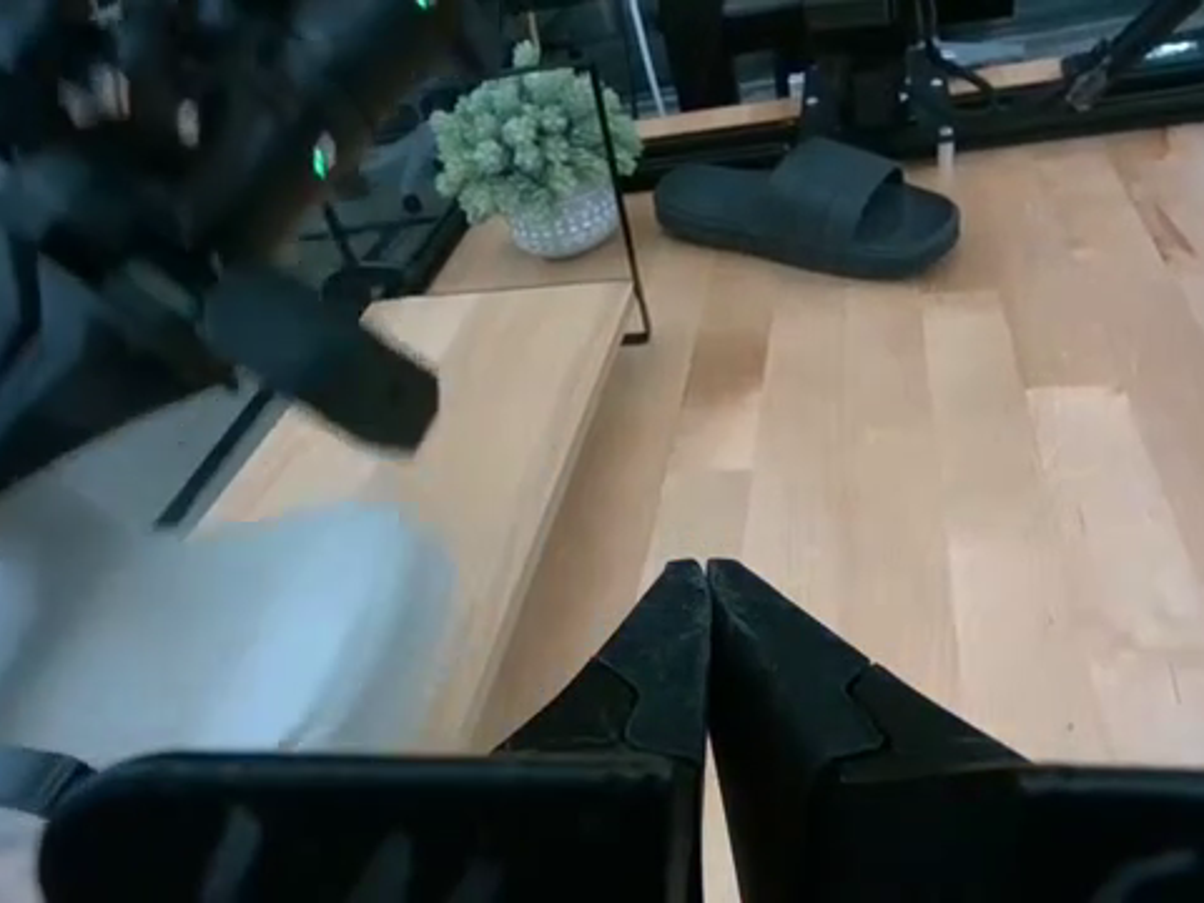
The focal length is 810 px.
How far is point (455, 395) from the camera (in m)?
0.470
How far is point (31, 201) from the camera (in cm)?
19.6
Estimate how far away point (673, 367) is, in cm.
52.6
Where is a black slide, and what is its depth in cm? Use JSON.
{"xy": [829, 214], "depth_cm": 54.9}
